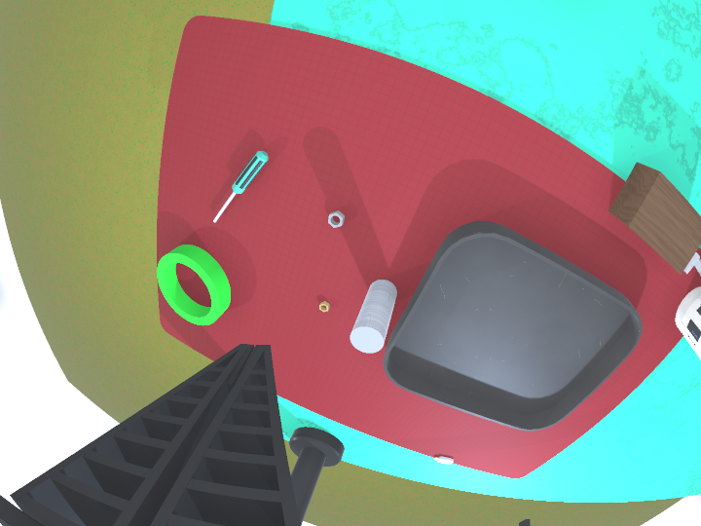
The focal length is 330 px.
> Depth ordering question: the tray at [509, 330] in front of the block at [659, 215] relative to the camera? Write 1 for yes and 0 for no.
0
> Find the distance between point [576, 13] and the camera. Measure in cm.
15.9 cm
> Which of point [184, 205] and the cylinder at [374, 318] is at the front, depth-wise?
The cylinder at [374, 318]
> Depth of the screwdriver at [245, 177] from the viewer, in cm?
28.3 cm
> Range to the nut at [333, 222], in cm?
29.1 cm
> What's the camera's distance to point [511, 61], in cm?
19.6 cm
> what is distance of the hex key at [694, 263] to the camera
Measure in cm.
19.7 cm
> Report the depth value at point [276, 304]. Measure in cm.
35.8 cm
